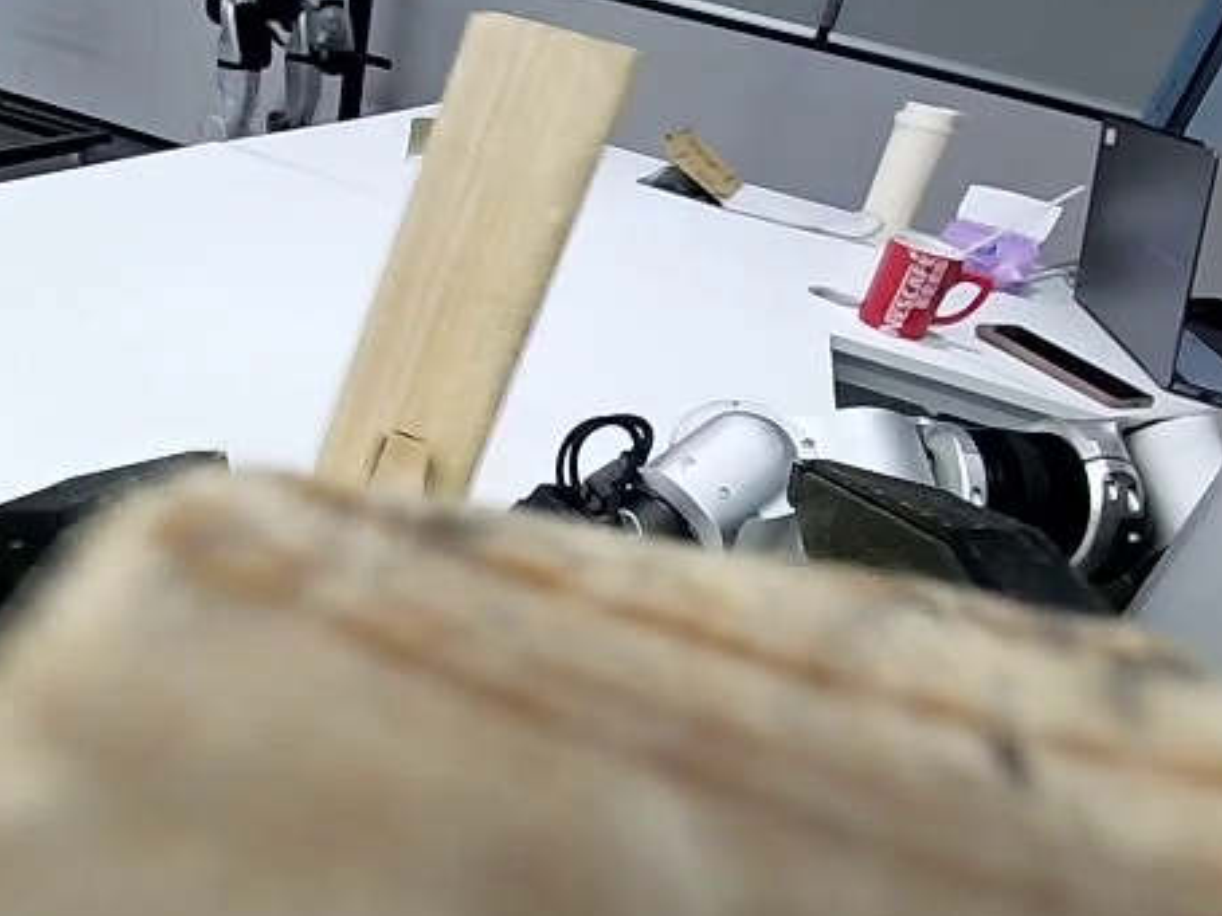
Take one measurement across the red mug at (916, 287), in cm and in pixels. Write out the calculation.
Real size ~ 10.8 cm
Opposite edges: (877, 272), (974, 310)
Size in the image = sqrt((974 - 877)**2 + (310 - 272)**2) = 104 px
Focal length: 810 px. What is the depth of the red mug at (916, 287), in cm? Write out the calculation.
Depth = focal length * real size / size in the image = 810 * 10.8 / 104 = 84.1 cm
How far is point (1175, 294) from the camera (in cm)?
78.8
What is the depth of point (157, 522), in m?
0.06
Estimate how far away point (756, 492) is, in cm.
33.4
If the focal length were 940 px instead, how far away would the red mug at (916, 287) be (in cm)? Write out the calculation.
Depth = focal length * real size / size in the image = 940 * 10.8 / 104 = 97.6 cm
